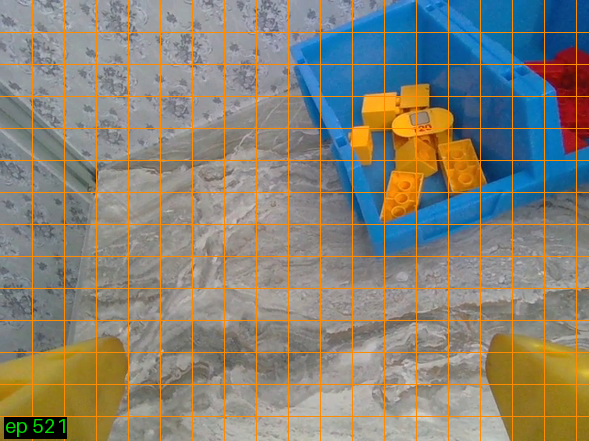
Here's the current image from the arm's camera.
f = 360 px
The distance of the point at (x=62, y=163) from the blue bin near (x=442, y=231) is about 55.7 centimeters.
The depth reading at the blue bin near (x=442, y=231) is 31.7 centimeters.
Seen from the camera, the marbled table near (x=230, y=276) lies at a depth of 38.9 centimeters.
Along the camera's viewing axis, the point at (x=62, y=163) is 55.5 centimeters out.
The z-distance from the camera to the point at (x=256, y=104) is 55.0 centimeters.
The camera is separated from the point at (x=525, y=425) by 7.8 centimeters.
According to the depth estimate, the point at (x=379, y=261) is 35.0 centimeters from the camera.
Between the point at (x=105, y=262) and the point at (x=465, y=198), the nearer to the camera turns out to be the point at (x=465, y=198).
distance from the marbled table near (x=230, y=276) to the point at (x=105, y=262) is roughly 18.2 centimeters
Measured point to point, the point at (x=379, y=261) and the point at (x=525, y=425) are 27.4 centimeters apart.
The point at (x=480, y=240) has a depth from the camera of 33.3 centimeters.
